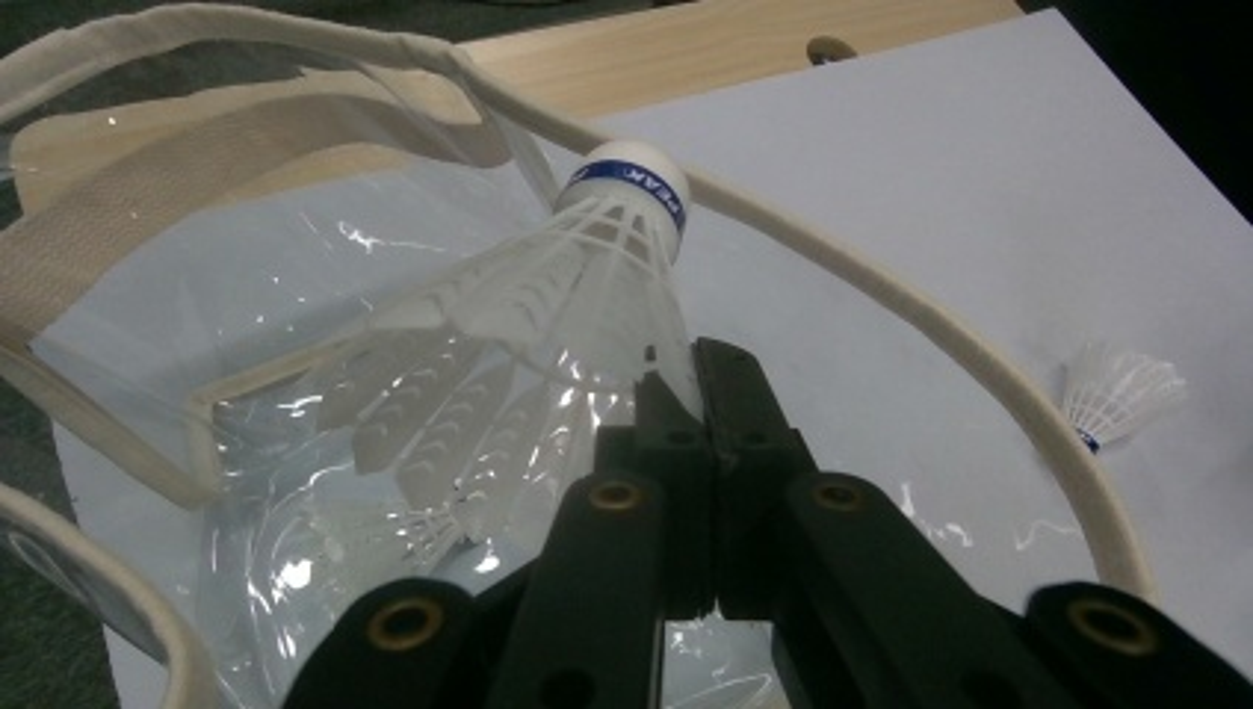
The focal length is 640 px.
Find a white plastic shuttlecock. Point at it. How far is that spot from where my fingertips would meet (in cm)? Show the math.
Where the fingertips would meet: at (685, 391), depth ≈ 11.2 cm
White plastic shuttlecock: at (1124, 388), depth ≈ 37.1 cm
Forward = object depth - fingertip depth = 37.1 - 11.2 = 25.9 cm
Right of the fingertips ≈ 28.1 cm
Down from the fingertips ≈ 1.4 cm
Straight-line distance = √(forward² + right² + down²) = √(25.9² + 28.1² + 1.4²) = 38.2 cm
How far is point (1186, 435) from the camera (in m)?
0.42
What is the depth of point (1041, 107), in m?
0.53
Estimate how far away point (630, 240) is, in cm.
12.9
